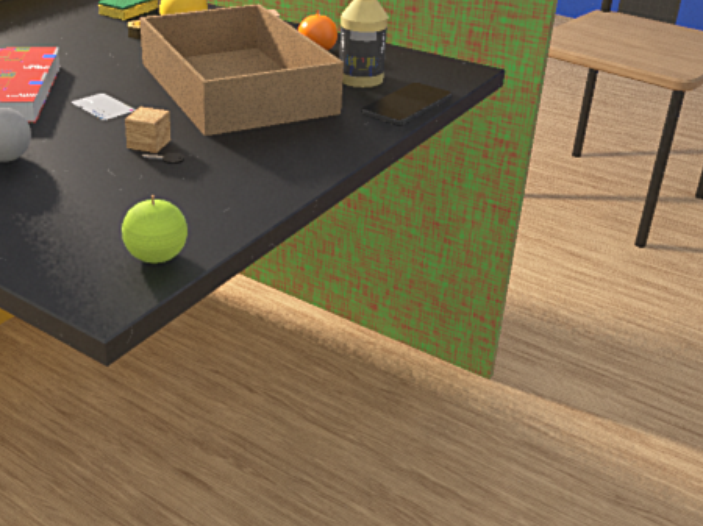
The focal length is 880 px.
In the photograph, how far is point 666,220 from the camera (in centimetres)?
252.1

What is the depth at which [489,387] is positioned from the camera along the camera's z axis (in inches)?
73.68

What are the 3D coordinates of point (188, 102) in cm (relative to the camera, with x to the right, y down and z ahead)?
(-22.2, -21.9, 118.0)

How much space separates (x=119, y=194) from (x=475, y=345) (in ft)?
3.437

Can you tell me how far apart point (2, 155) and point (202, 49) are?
0.468 m

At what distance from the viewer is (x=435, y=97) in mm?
1271

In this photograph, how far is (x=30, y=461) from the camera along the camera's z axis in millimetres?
1595

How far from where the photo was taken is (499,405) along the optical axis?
1829 millimetres

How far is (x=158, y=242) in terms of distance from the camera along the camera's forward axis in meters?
0.844

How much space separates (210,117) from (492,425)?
934 millimetres

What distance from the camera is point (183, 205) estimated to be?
98.2 centimetres

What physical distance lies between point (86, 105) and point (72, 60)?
20.0 centimetres

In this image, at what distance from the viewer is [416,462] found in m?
1.676

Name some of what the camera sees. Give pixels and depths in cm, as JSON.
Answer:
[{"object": "ball", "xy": [2, 135], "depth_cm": 100.6}, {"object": "bottle", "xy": [363, 39], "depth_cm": 127.7}, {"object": "card", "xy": [103, 106], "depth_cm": 120.6}]

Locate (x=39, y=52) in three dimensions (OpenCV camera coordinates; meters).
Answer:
(-0.478, -0.324, 1.300)
